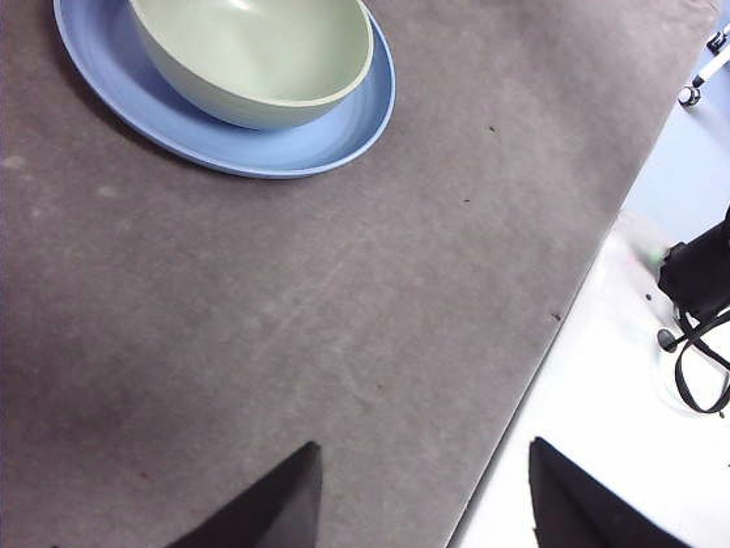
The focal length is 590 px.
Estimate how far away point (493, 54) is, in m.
0.52
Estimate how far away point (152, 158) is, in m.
0.34
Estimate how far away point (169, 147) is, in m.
0.33
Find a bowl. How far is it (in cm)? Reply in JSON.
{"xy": [262, 64], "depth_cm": 39.8}
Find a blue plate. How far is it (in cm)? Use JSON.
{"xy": [98, 32], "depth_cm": 34.1}
